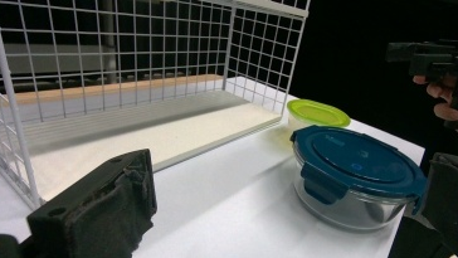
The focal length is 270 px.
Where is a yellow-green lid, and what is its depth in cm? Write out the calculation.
Position in the image: (317, 113)
Endpoints: (288, 107), (350, 120)
Apparent size = sqrt((350 - 288)^2 + (120 - 107)^2) = 63 px
Physical size ≈ 10.1 cm
Depth = focal length * physical size / apparent size = 270 * 10.1 / 63 = 43.3 cm
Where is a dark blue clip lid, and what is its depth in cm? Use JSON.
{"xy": [355, 173], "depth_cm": 27.1}
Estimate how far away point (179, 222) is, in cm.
25.7
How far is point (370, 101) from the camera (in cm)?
113.8
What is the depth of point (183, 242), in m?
0.238
